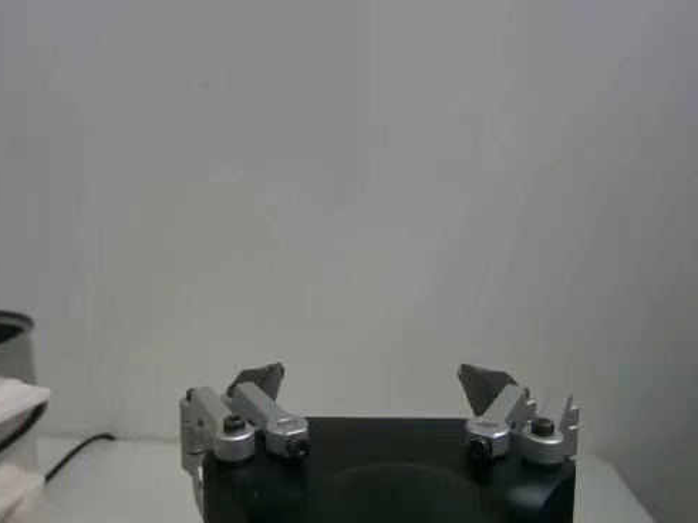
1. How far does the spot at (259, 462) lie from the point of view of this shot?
139 mm.
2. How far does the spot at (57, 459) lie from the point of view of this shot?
595 mm.
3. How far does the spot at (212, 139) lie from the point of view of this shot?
574 mm.
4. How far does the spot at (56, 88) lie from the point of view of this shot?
597 mm.
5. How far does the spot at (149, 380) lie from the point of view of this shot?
631 mm.
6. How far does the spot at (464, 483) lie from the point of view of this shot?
130 mm.
